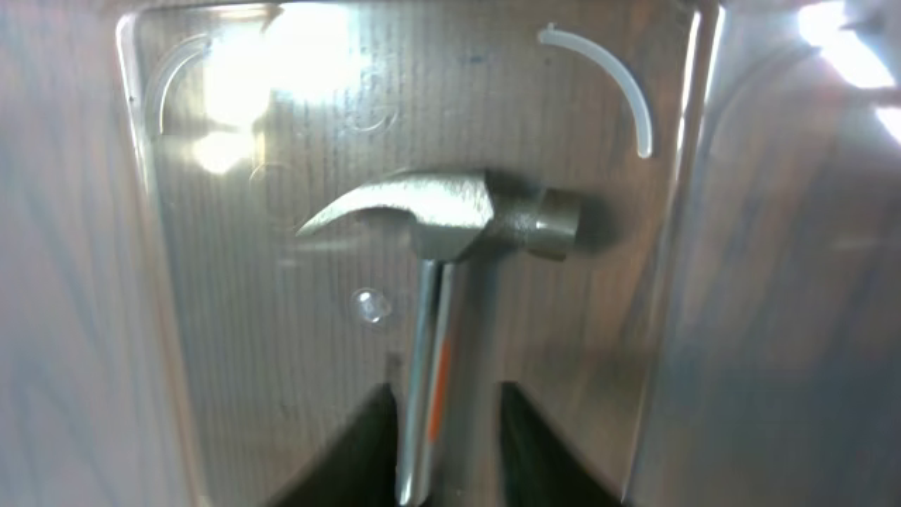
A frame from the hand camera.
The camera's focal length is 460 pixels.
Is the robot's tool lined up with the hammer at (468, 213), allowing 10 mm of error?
no
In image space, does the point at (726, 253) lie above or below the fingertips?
above
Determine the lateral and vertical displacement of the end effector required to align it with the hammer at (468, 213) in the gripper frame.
right by 5 mm / up by 34 mm
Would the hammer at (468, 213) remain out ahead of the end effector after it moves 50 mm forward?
no
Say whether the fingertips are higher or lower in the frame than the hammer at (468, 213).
lower
